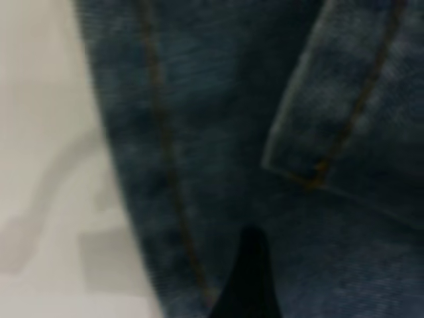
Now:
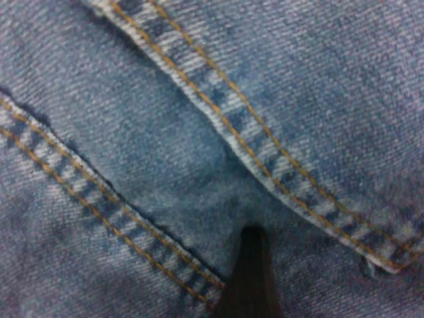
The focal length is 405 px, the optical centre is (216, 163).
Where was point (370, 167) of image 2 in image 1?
out of view
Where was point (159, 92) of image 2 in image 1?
out of view
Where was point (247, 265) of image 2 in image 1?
on the gripper
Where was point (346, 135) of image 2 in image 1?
out of view
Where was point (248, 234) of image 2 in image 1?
on the gripper
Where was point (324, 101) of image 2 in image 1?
out of view
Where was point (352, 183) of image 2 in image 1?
out of view
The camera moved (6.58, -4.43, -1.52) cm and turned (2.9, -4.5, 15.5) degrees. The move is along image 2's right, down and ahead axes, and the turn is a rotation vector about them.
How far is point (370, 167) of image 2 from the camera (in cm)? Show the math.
In image 1: out of view, so can't triangulate
Depth by eye ~ 11.9 cm
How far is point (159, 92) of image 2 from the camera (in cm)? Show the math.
In image 1: out of view, so can't triangulate
Depth by eye ~ 12.3 cm
